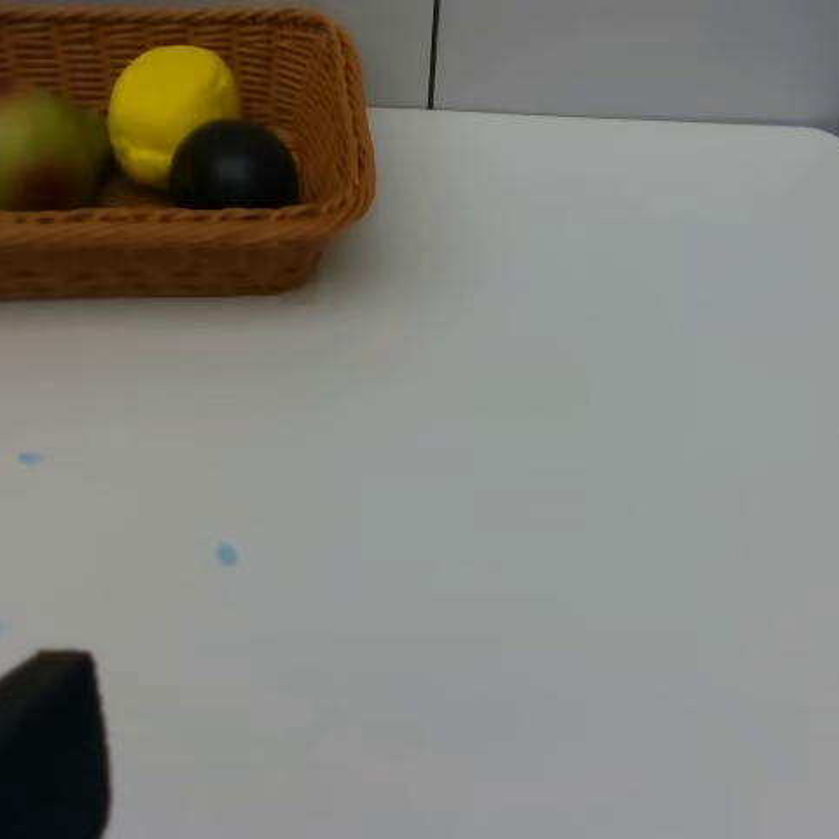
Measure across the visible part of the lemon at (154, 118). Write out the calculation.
Actual span: about 7.5 cm
Edges: (115, 156), (219, 57)
Span in the image = sqrt((219 - 115)^2 + (156 - 57)^2) = 144 px
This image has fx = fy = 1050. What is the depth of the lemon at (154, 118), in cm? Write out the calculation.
Distance = focal length * actual span / span in the image = 1050 * 7.5 / 144 = 54.7 cm
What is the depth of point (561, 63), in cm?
66.4
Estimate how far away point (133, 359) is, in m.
0.516
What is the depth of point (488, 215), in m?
0.617
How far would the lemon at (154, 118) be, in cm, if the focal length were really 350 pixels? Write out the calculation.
Distance = focal length * actual span / span in the image = 350 * 7.5 / 144 = 18.2 cm
